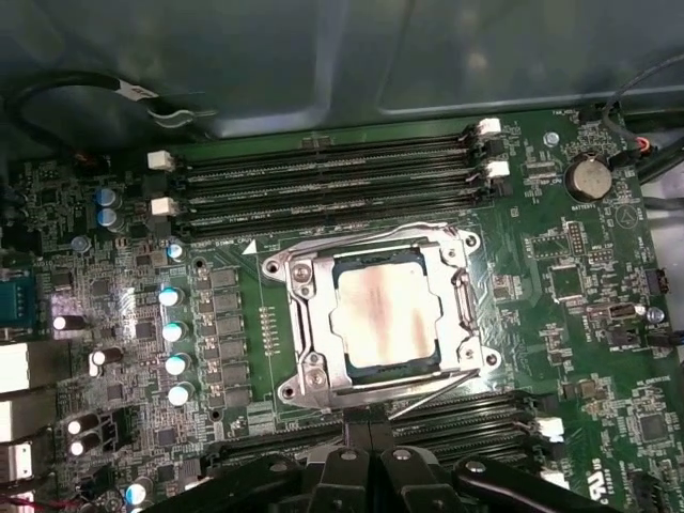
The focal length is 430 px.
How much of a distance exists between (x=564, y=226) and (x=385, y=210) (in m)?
0.091

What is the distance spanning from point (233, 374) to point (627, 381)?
7.29 inches

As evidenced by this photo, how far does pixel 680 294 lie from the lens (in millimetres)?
225

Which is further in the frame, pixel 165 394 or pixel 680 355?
pixel 680 355

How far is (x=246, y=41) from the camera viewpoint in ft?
0.450

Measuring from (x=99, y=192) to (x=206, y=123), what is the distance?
5.5 cm

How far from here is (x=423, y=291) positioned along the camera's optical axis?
19.0 cm

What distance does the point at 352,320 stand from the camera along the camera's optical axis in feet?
0.608

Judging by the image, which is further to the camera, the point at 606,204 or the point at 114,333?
the point at 606,204

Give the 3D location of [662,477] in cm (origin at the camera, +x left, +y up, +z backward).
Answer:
(-15.2, -10.2, -19.8)

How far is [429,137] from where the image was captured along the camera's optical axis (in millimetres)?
203

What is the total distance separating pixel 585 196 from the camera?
0.206 m

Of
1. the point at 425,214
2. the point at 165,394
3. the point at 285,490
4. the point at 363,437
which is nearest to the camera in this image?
the point at 285,490

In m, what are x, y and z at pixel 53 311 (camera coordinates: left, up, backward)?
(0.123, -0.022, -0.181)

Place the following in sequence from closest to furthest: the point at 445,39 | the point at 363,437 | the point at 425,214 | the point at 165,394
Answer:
the point at 363,437 < the point at 445,39 < the point at 165,394 < the point at 425,214

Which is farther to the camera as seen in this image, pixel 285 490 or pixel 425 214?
pixel 425 214

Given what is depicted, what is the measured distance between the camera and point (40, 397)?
0.166 m

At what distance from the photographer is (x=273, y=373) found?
186 mm

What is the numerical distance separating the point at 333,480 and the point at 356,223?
0.123m

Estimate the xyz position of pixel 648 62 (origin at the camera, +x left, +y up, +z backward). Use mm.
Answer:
(-137, 88, -186)

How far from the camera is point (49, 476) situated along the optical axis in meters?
0.169

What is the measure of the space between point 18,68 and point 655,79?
0.874 feet

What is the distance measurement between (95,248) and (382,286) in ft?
0.419
